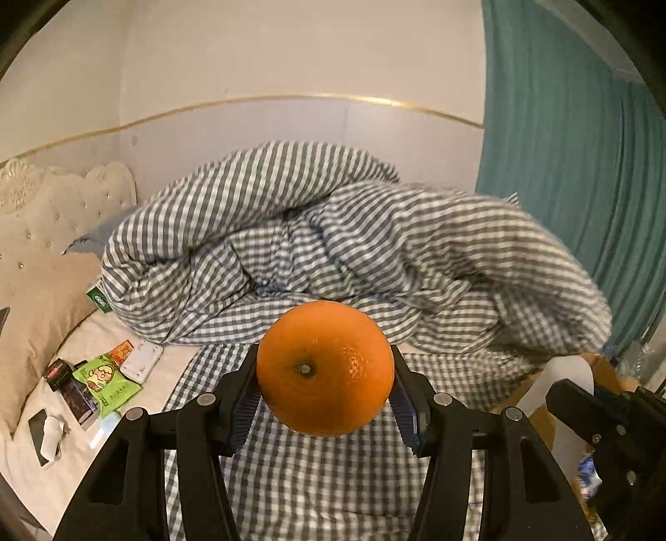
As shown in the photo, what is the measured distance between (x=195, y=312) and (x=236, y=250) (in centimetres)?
15.4

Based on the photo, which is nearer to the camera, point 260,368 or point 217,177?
point 260,368

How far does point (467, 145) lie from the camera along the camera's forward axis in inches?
40.33

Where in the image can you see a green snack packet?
[106,383]

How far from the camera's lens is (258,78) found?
906 mm

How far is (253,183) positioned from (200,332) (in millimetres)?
311

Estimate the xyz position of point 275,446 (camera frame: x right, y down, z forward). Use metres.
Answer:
(-0.073, 0.245, 0.331)

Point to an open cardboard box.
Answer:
(539,414)

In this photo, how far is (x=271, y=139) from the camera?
3.556 ft

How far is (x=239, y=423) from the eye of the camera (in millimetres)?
74

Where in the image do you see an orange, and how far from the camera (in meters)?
(324, 368), 0.080 meters

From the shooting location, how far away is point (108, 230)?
0.839 m

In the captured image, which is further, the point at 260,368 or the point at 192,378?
the point at 192,378

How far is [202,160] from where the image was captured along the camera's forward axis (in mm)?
1129

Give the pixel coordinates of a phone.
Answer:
[38,433]

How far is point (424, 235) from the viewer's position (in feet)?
1.292

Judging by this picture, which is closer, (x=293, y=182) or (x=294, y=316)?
(x=294, y=316)

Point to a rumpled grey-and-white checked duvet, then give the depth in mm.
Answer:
(333, 233), 448 mm

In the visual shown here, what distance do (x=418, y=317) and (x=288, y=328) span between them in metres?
0.457

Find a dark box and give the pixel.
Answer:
[62, 374]

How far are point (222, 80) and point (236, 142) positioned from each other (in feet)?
1.200

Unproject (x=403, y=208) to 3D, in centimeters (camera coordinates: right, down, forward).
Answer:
(12.8, -12.4, 38.8)

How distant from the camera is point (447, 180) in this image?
1142mm
